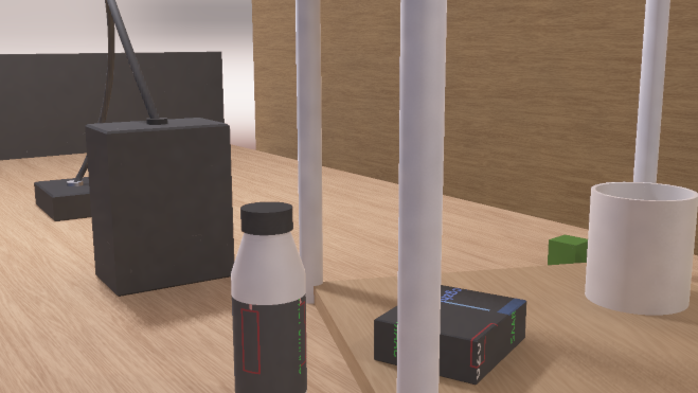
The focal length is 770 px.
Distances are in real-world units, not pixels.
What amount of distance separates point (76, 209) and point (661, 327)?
0.705m

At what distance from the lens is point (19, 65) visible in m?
1.441

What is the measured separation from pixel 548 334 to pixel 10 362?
379 mm

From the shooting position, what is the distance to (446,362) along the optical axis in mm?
474

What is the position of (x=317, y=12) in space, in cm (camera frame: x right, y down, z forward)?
(-2.5, -14.7, 61.3)

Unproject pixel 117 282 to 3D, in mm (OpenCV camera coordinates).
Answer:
(-203, 75, 672)

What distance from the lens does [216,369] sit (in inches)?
20.78

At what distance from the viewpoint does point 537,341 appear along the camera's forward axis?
53.4 cm

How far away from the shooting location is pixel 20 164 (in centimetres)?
139.8

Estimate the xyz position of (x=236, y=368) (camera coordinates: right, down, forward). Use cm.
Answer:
(-6.6, 10.0, 45.0)

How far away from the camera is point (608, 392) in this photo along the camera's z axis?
1.498 ft

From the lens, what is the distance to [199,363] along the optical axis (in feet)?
1.761

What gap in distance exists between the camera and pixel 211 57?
1.659 m

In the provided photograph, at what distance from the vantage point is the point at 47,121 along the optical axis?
1485mm
